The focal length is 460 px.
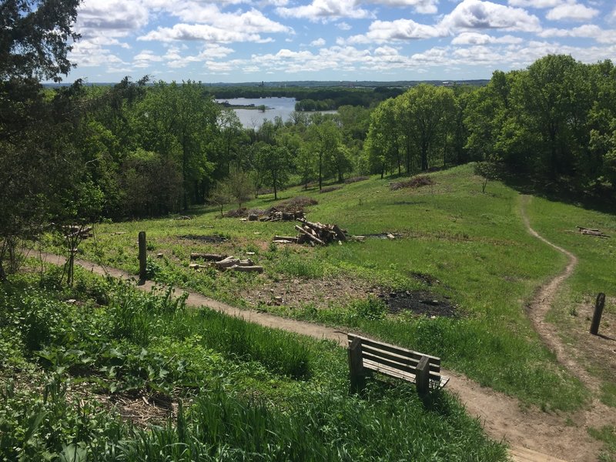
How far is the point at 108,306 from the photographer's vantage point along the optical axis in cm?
1038

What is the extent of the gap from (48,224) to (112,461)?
8.58 metres

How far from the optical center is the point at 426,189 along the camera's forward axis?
44500mm

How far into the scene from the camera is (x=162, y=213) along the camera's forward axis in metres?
47.6

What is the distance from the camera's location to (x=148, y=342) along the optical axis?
8.12 metres

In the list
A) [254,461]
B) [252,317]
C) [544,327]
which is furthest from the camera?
[544,327]

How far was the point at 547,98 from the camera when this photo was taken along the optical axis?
1813 inches

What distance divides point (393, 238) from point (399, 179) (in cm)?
2946

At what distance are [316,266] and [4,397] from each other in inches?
544

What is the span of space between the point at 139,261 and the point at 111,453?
11711mm

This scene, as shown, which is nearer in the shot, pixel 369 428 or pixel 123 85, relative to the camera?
pixel 369 428

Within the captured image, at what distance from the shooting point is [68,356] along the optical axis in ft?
20.7

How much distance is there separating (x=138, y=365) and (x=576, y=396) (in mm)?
9206

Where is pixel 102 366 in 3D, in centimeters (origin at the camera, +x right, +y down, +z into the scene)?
(-292, 191, 655)

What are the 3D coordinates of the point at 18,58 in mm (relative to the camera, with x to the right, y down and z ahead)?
(-7348, -4382, 11727)

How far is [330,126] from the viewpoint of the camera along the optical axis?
67.6m

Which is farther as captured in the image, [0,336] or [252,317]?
[252,317]

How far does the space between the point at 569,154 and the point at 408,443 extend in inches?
2021

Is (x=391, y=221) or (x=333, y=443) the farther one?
(x=391, y=221)

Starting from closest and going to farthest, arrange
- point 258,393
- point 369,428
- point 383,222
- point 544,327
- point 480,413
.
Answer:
point 369,428
point 258,393
point 480,413
point 544,327
point 383,222

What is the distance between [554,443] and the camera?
27.7 feet

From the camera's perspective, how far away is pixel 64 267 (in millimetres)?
12641

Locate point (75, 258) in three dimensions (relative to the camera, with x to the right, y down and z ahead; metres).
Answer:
(-8.49, 1.00, 16.92)
